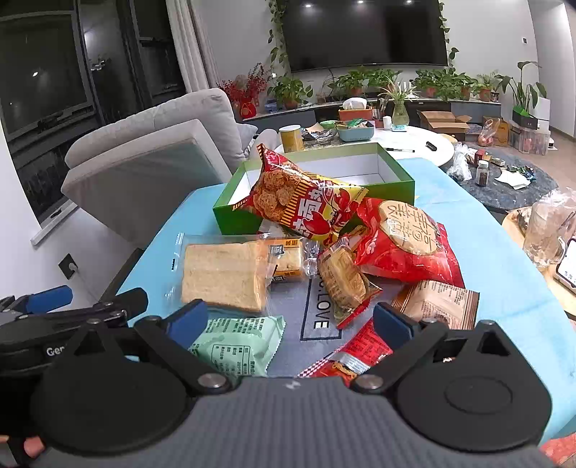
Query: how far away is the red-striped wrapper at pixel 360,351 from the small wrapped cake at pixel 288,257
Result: approximately 137mm
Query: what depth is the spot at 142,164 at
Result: approximately 578mm
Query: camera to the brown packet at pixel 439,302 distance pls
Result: approximately 215mm
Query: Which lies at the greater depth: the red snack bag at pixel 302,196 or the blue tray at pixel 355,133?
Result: the blue tray
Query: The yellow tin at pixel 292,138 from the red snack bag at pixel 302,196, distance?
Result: approximately 774mm
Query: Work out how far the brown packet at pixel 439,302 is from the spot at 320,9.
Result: approximately 2719mm
